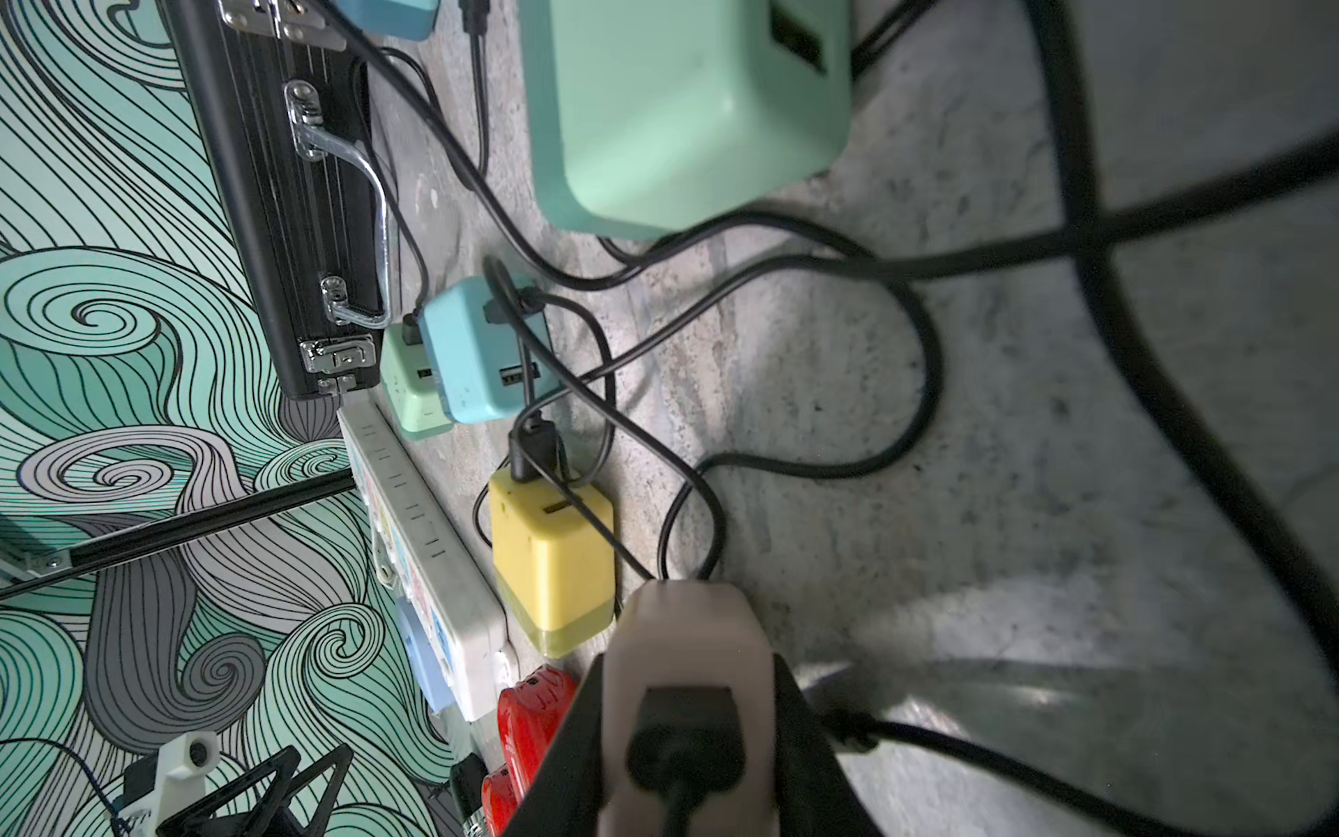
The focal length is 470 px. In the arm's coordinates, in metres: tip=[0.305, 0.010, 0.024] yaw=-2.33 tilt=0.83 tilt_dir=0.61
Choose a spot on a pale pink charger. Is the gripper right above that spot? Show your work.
Pale pink charger: pixel (681, 638)
Where the gripper would land: (760, 620)
Gap right in the picture ≈ 0.010 m (measured parallel to the ground, though from here the point appears left of the landing spot)
Gap up in the picture ≈ 0.022 m (measured parallel to the ground, though from here the point appears below the landing spot)
Picture right, in the arm's axes = (cos(yaw), sin(yaw)) = (cos(-2.33), sin(-2.33)) = (-0.688, -0.725)
Picture up, in the arm's axes = (-sin(yaw), cos(yaw)) = (0.725, -0.688)
Move = gap right × picture right + gap up × picture up = 0.010 × (-0.688, -0.725) + 0.022 × (0.725, -0.688) = (0.009, -0.022) m
Goal = tip + move = (0.305, 0.010) + (0.009, -0.022) = (0.314, -0.012) m
Length of the move = √(0.009² + (-0.022)²) = 0.024 m
Lined up (within 0.02 m)? 0.024 ≥ 0.02, so no
